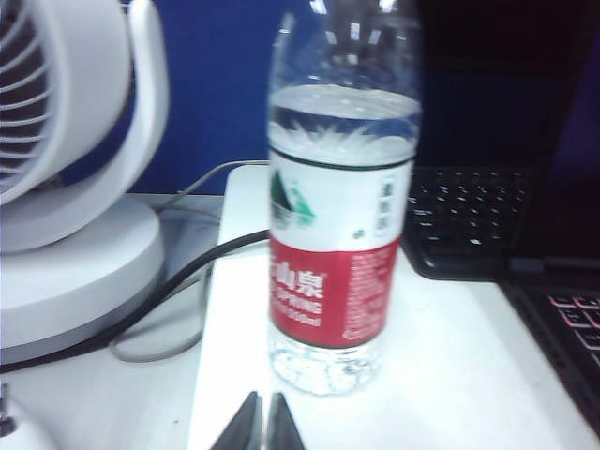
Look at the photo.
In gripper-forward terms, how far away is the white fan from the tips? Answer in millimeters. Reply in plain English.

Approximately 220 mm.

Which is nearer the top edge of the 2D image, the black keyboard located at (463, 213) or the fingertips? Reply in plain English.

The black keyboard located at (463, 213) is closer to the top edge than the fingertips.

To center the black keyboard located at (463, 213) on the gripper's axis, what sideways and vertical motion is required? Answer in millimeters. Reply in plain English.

Go 141 mm right and 89 mm down.

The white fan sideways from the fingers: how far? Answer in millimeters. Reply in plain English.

Close to 170 mm left.

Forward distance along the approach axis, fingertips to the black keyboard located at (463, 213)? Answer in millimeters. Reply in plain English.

Roughly 264 mm ahead of the tips.

